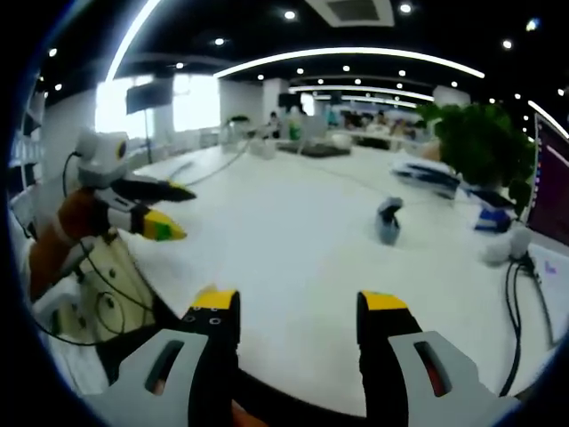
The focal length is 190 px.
Need to know if the worktop seen at (293,240) is further from the camera than point (189,63). (Y/N)
Answer: N.
Compare the depth of point (312,83) and the punch seen at (388,220). Which is farther?
Answer: Point (312,83).
How far is point (402,132) from me, looking through this camera? Roughly is fine.
Answer: About 396 cm.
Estimate the camera's range to point (151,250). Roughly is fine.
Answer: About 20 cm.
Checking: how far is point (269,212) from my camera right now? Roughly is fine.
Answer: About 31 cm.
